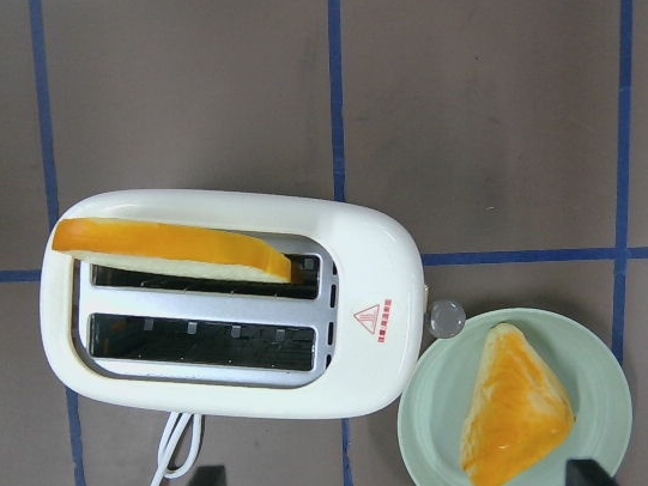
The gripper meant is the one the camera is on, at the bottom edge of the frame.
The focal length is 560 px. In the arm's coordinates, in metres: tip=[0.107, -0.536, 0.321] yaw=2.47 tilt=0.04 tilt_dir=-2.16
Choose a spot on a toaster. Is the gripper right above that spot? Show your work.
Toaster: at (322, 345)
Going straight down, the gripper lands at: (373, 353)
Gap right in the image: about -0.029 m
Gap up in the image: about 0.005 m
Image right, in the arm's axes = (cos(yaw), sin(yaw)) = (cos(2.47), sin(2.47)) = (-0.783, 0.622)
Image up, in the arm's axes = (-sin(yaw), cos(yaw)) = (-0.622, -0.783)
Move = gap right * image right + gap up * image up = -0.029 * (-0.783, 0.622) + 0.005 * (-0.622, -0.783) = (0.020, -0.022) m
New position = tip + move = (0.107, -0.536) + (0.020, -0.022) = (0.127, -0.558) m
Distance to move = sqrt(0.020^2 + (-0.022)^2) = 0.030 m
Lined up (within 0.02 m)? 0.030 >= 0.02, so no
